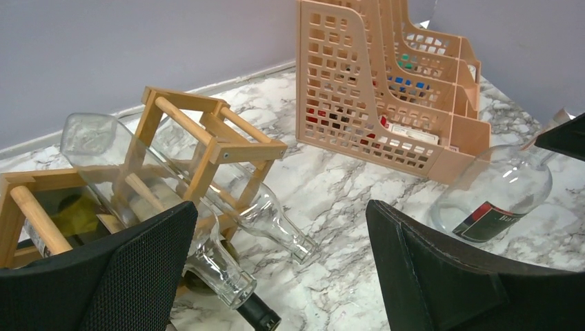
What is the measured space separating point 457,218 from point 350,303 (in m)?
0.19

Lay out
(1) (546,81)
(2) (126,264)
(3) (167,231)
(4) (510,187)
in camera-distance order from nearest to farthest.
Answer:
1. (2) (126,264)
2. (3) (167,231)
3. (4) (510,187)
4. (1) (546,81)

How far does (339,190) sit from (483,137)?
0.26m

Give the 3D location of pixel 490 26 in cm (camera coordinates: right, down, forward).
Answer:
(45.4, -33.2, 68.8)

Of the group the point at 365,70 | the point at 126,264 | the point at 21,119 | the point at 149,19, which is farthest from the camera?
the point at 21,119

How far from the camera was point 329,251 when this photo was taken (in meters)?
0.47

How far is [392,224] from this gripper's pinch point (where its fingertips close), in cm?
5.7

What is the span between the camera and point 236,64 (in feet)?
2.22

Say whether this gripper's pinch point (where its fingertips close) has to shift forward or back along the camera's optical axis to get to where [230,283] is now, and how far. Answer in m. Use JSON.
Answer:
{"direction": "forward", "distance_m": 0.087}

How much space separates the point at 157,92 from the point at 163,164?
83mm

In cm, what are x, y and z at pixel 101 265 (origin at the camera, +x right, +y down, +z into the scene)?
(-5.0, 2.5, 7.6)

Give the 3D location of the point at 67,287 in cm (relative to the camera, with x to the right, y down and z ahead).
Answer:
(-5.0, 2.6, 6.5)

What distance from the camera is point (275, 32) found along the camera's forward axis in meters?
0.66

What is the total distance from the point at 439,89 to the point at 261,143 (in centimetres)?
41.6

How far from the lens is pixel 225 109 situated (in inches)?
16.49

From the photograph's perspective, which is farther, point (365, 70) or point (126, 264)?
point (365, 70)

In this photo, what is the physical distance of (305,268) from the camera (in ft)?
1.49

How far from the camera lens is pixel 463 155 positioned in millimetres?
466

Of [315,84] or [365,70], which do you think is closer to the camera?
[365,70]

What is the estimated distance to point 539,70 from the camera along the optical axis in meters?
0.62

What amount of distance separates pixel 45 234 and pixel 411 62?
66.4cm

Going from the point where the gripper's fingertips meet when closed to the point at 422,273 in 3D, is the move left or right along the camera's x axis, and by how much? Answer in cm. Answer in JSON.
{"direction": "right", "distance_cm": 4.5}

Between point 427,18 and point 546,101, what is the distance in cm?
38.0

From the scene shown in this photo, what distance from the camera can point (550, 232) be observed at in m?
0.48

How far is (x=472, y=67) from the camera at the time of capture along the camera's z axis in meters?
0.66

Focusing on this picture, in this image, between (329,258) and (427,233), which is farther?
(329,258)

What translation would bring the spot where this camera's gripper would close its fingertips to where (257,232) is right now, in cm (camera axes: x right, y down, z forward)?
(-3.5, 5.1, 18.4)
